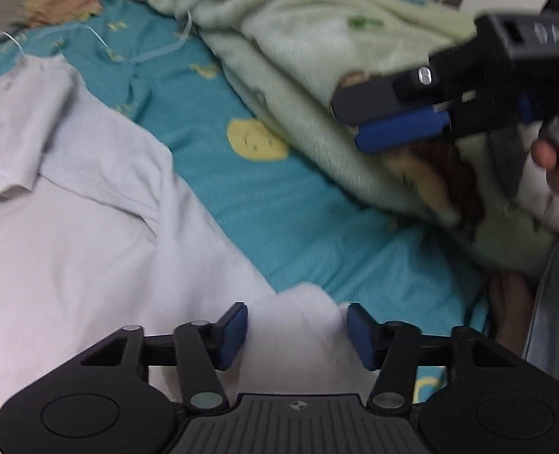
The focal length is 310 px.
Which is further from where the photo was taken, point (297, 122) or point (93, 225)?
point (297, 122)

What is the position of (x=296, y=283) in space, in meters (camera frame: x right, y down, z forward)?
(0.012, 0.040, 0.218)

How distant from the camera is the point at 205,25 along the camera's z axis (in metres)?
0.41

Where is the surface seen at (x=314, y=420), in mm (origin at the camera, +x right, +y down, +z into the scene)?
(6, 38, 53)

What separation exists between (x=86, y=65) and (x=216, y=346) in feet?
1.72

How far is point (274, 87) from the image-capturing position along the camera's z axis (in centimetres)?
31.3

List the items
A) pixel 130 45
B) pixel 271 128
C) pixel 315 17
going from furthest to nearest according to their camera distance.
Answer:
1. pixel 130 45
2. pixel 271 128
3. pixel 315 17

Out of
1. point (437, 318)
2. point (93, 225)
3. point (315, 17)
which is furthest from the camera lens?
point (315, 17)

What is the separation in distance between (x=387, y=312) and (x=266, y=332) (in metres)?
0.11

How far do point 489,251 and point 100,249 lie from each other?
0.31 m

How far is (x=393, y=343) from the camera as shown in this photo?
85mm

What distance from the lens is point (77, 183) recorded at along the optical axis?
206 millimetres

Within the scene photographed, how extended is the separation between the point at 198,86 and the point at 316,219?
270 millimetres

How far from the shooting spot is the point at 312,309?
152mm

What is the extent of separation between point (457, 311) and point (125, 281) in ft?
0.86

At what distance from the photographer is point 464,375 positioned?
0.200ft

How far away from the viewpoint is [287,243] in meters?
0.24

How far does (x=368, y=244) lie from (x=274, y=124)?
0.18 m

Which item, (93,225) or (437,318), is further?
(437,318)

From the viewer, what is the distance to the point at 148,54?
1.416 ft

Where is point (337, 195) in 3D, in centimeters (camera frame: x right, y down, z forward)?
(5.7, -3.1, 29.9)

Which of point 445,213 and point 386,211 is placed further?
point 386,211

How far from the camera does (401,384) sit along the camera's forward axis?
0.06 meters
